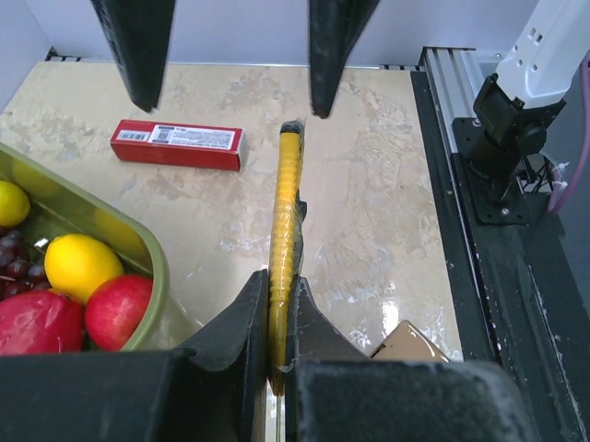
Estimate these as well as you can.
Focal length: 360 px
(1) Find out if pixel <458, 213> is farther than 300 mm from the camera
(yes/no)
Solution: Yes
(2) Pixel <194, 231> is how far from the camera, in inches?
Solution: 18.9 in.
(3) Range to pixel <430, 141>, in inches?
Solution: Estimated at 22.5 in.
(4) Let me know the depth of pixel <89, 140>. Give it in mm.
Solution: 567 mm from the camera.
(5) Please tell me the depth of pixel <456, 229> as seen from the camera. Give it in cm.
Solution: It's 48.7 cm away.
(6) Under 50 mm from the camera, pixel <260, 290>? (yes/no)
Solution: No
